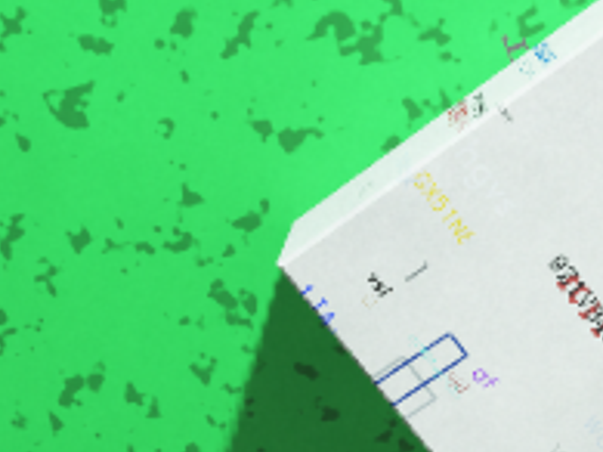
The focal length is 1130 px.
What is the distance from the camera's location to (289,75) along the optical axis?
0.666 ft

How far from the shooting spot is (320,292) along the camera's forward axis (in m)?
0.185

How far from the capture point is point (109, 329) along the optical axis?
0.723 feet

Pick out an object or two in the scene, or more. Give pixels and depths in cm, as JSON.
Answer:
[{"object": "box", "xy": [598, 295], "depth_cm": 18.0}]

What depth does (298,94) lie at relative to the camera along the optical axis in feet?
0.669

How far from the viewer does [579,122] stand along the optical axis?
173 millimetres
